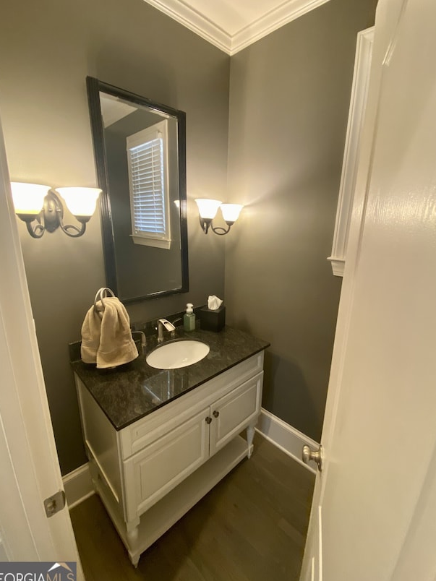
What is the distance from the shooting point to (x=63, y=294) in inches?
48.7

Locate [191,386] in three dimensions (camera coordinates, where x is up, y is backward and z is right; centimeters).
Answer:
(-44, -118, -12)

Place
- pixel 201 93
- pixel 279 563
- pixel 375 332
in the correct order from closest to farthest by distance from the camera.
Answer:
pixel 375 332, pixel 279 563, pixel 201 93

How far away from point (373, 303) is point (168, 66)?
1.68m

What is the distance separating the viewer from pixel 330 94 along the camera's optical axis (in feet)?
4.19

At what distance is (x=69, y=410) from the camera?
1375 mm

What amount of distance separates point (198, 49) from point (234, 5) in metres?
0.27

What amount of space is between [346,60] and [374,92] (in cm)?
99

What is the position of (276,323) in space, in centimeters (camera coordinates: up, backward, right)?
(-22, -173, 40)

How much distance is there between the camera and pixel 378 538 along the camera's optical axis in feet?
1.12

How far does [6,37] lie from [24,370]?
1289mm

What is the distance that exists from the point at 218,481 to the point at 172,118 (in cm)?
217

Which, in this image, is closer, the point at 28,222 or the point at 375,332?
the point at 375,332

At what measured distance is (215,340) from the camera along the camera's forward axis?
1.60 meters

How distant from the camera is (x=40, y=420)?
514 millimetres

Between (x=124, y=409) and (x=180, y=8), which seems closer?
(x=124, y=409)

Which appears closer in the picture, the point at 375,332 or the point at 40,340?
the point at 375,332

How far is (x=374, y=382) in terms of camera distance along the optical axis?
0.40 metres

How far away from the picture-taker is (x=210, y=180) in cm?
172

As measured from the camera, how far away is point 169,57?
4.51 feet

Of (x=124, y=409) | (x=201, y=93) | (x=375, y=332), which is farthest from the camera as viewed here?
(x=201, y=93)

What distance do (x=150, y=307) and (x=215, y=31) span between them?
5.57ft

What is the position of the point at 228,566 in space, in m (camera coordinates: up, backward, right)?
(-1.29, -1.23, 0.05)
